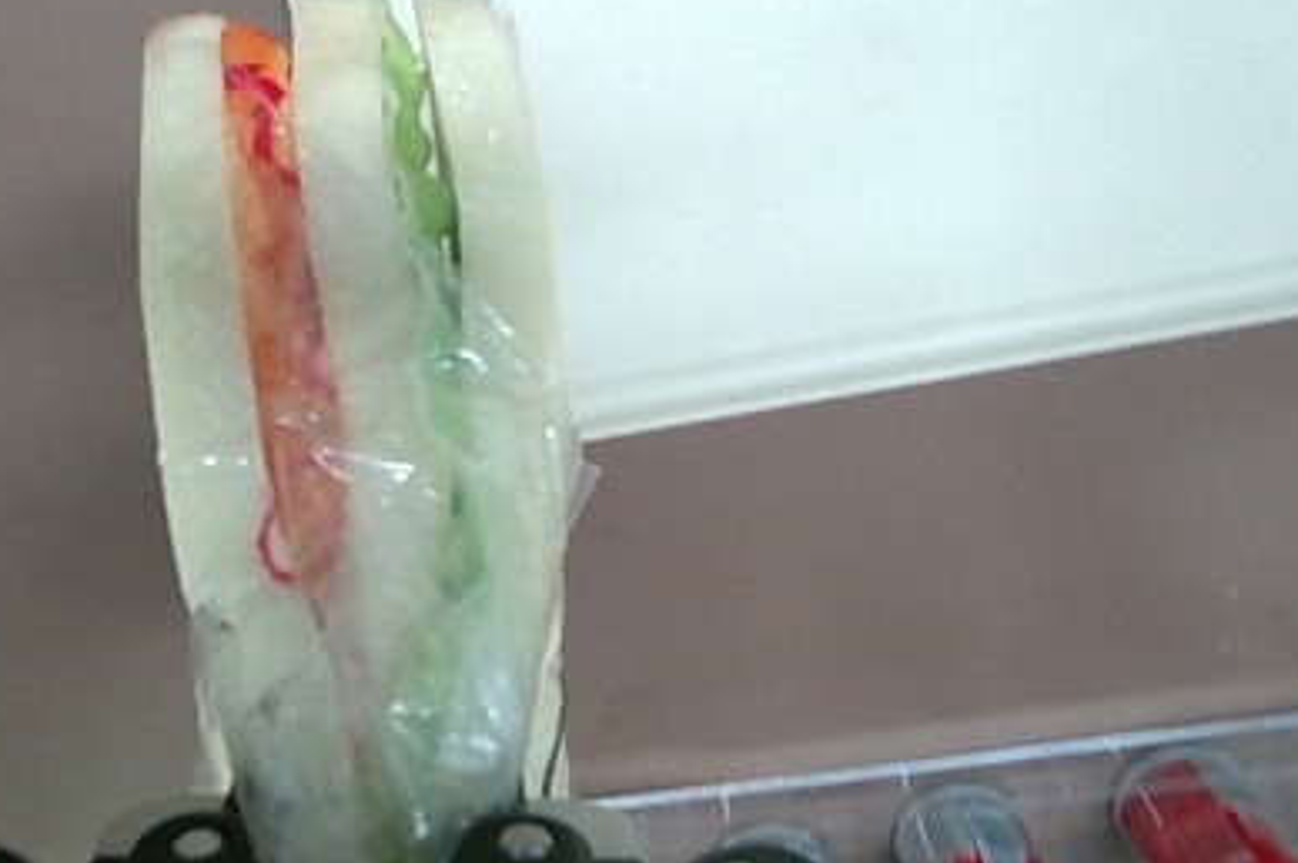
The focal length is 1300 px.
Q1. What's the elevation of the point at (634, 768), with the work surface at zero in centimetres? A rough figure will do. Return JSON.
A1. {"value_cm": 0}

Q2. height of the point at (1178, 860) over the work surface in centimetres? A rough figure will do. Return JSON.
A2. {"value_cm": 5}

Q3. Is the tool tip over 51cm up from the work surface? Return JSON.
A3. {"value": false}

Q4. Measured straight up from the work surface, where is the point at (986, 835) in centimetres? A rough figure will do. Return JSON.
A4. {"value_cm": 3}

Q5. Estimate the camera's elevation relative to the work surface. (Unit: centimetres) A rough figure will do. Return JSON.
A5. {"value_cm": 45}

